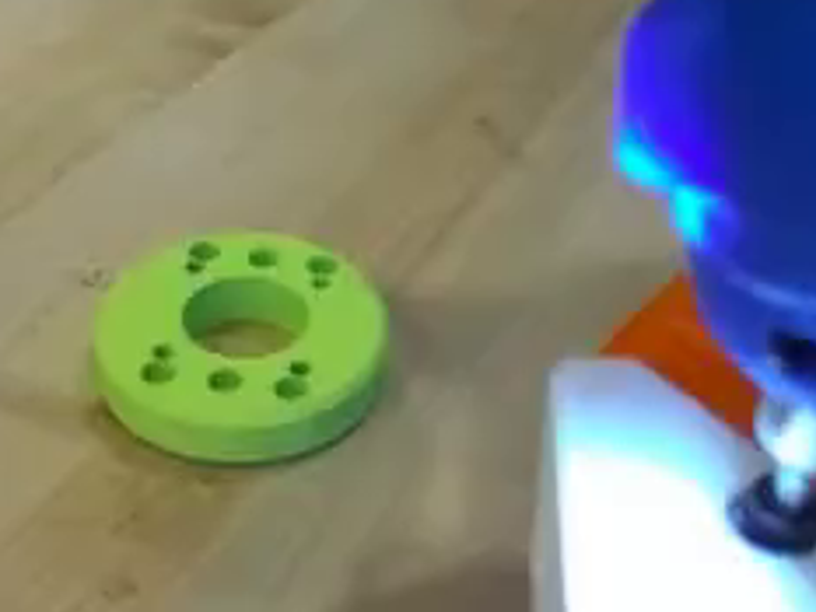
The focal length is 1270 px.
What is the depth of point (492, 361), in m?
0.41
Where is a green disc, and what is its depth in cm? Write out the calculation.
Position in the image: (239, 410)
Edges: (96, 347), (383, 347)
Span in the image = 383 - 96 = 287 px
Physical span: about 8.3 cm
Distance from the camera = focal length * physical span / span in the image = 1270 * 8.3 / 287 = 36.7 cm
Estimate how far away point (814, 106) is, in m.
0.11
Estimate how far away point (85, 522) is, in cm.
34.2
